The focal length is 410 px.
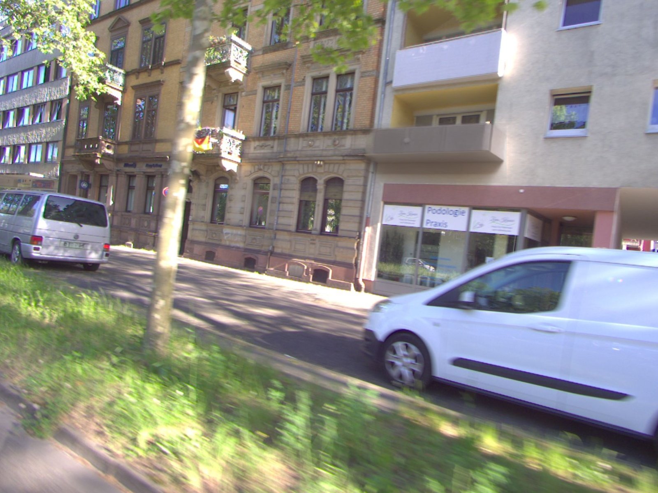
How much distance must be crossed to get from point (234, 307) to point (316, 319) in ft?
5.46

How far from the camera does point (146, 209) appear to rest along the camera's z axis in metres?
22.8

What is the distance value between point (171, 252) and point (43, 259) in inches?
304

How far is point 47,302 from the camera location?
5.94 metres

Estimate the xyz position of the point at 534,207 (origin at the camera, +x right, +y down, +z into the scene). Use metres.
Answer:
(5.67, -1.05, 10.94)

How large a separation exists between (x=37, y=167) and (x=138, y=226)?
1325 centimetres

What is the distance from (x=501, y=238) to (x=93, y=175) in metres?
23.7

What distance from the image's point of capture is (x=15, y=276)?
7149 mm

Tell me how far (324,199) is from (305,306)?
6310 millimetres

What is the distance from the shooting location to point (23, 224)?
9931 millimetres

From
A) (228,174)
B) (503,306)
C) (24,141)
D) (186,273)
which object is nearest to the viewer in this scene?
(503,306)

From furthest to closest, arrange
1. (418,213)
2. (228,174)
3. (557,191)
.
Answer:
(228,174), (418,213), (557,191)

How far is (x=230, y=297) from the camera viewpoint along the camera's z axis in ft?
31.8

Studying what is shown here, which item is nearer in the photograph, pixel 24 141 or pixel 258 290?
pixel 258 290

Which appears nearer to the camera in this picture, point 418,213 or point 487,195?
point 487,195

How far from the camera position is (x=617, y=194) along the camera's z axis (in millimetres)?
9835

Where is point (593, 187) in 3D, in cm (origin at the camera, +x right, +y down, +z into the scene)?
(683, -145, 1016)

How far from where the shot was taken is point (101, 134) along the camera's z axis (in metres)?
25.3

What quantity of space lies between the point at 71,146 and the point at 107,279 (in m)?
21.8

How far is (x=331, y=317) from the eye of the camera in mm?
8671

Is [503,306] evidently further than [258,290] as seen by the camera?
No

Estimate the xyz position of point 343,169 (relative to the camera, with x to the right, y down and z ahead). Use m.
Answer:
(0.53, -2.65, 14.62)

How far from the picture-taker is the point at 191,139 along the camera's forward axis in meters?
4.03
